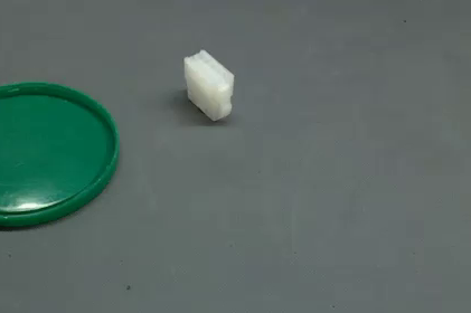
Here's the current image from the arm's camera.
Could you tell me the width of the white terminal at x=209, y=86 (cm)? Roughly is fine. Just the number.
3
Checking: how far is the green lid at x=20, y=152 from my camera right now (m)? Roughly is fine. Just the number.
0.32
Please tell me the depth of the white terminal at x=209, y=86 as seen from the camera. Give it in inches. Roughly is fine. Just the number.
13
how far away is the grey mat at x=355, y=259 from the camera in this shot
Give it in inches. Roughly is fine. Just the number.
11
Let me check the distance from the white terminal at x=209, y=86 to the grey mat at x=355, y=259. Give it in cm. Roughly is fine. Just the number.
11
